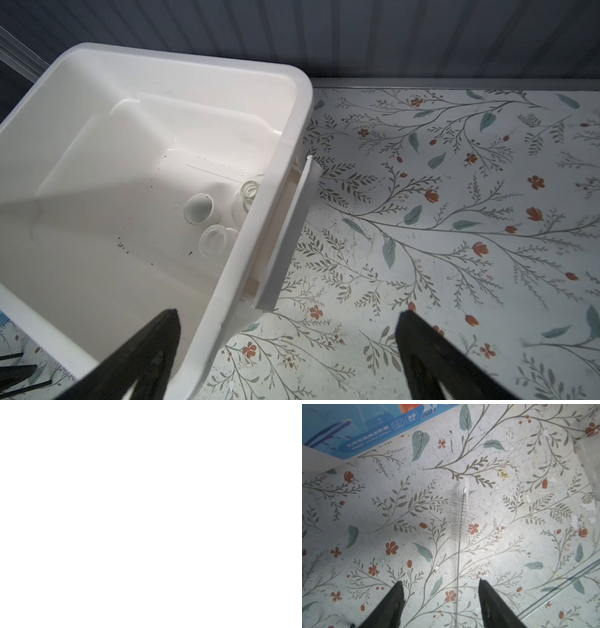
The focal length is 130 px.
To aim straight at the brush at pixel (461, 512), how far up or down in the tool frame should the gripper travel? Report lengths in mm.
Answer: up: 22
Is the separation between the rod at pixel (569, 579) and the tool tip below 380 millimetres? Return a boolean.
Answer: true
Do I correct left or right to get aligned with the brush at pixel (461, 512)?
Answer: right
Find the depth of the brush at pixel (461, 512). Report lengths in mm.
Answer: 155
